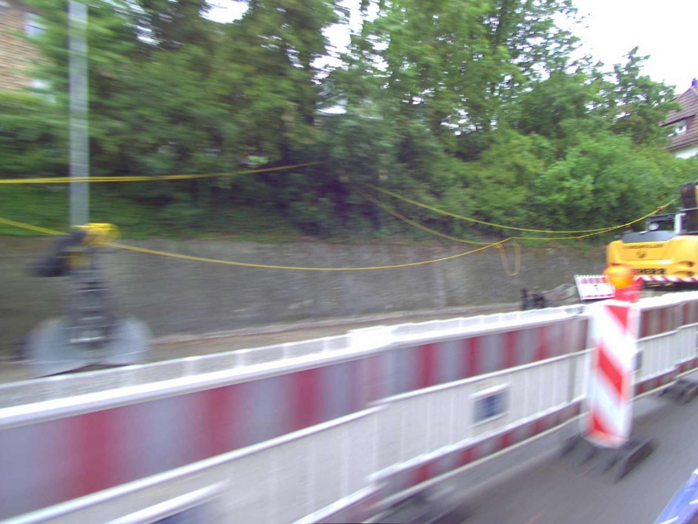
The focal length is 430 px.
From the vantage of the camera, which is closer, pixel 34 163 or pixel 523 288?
pixel 34 163

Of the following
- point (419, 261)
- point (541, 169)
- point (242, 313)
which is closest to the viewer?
point (242, 313)

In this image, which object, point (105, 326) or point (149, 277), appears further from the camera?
point (149, 277)

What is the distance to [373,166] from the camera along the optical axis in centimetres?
1177

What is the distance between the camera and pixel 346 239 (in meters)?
12.2

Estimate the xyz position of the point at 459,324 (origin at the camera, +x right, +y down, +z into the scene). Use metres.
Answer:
(2.94, 1.60, 11.46)

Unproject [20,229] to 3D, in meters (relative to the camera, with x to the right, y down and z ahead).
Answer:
(-5.82, -0.56, 7.84)

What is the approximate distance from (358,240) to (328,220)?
1.28 meters

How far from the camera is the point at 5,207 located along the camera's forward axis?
7.91 meters

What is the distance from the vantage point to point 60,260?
23.1ft

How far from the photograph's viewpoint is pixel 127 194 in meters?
9.26

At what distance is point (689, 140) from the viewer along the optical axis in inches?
1245

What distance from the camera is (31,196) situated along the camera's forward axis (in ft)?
27.0

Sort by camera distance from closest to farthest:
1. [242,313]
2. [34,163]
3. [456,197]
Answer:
[34,163] → [242,313] → [456,197]

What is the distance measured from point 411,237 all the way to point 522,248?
5112 millimetres

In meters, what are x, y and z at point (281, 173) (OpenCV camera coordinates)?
(-1.92, -2.44, 12.41)

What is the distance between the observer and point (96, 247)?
714 centimetres

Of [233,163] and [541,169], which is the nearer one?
[233,163]

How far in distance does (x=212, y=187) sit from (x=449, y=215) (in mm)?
7716

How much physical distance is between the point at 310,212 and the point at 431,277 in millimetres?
4550

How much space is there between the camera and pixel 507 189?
15132 mm

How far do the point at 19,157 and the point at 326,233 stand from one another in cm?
686

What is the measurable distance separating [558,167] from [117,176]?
15043 millimetres
